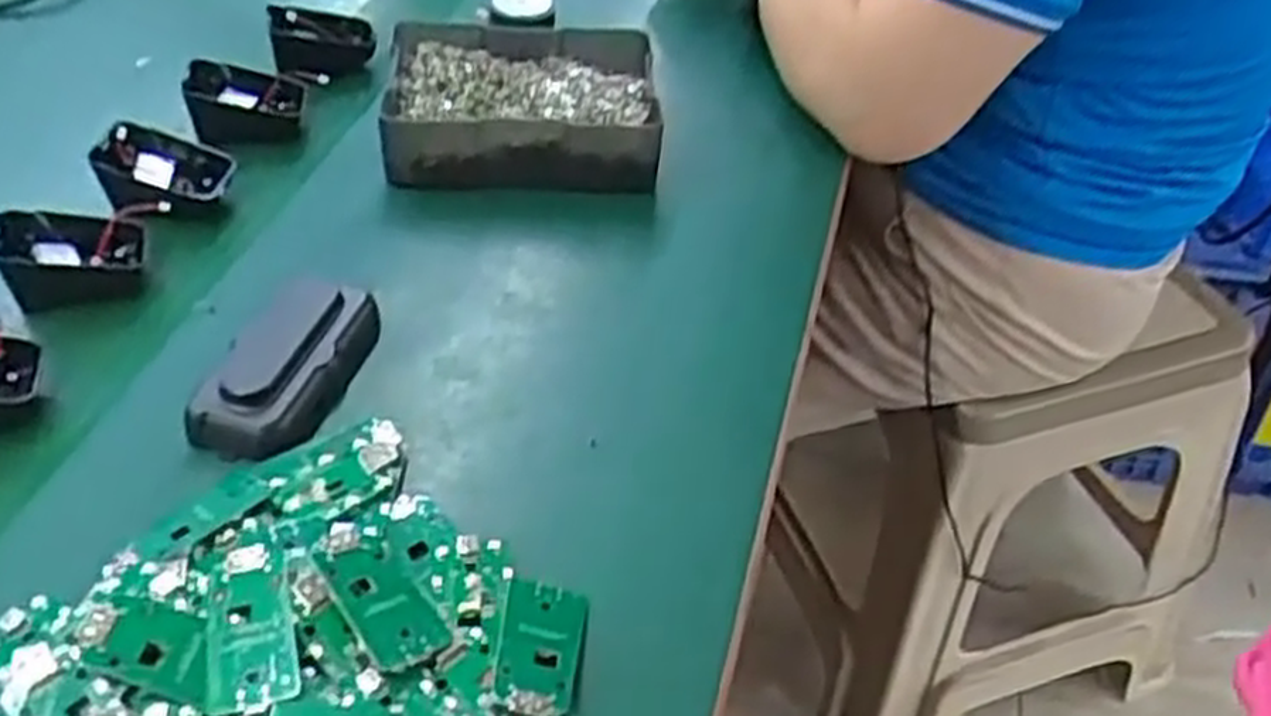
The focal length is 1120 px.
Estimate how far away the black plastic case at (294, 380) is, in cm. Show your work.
Opposite edges: (349, 286), (223, 458)
Real size ≈ 9.8 cm
Apparent size = √((349 - 223)² + (458 - 286)²) = 213 px
Distance = focal length · real size / apparent size = 1120 · 9.8 / 213 = 51.5 cm
